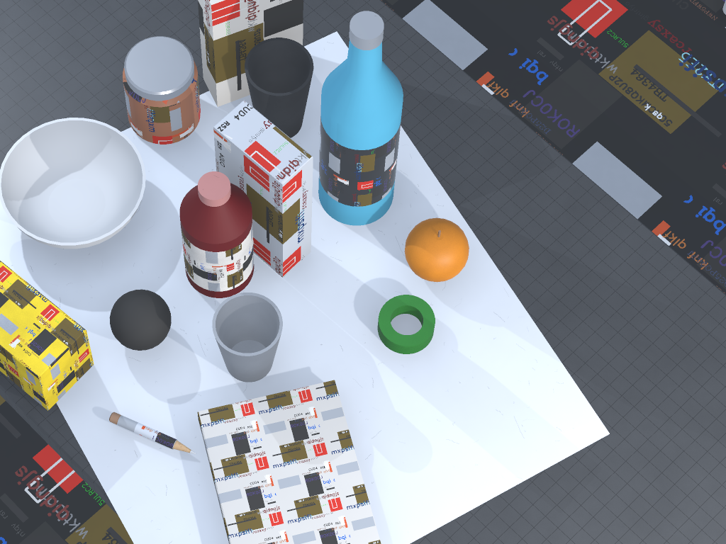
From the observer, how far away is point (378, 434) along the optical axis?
1.84m

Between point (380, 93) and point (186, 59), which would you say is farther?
point (186, 59)

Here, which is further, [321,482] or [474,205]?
[474,205]

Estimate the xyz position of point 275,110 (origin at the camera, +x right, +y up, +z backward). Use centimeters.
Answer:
(-8.7, 16.0, -191.4)

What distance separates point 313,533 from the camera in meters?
1.77

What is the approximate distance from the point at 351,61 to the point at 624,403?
1.417 ft

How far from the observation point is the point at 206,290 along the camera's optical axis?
6.193 feet

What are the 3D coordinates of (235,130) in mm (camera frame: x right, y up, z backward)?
(-117, 129, -1764)

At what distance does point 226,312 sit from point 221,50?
0.892ft

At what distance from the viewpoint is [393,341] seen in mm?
1863

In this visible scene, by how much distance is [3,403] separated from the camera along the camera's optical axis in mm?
2818

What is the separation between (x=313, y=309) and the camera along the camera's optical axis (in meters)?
1.90

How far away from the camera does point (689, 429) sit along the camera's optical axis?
72.95 inches

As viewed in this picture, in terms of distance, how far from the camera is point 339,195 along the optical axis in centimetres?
189.3

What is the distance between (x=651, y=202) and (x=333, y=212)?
3.865ft

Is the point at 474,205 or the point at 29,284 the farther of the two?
the point at 474,205

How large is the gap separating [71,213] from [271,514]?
1.245ft
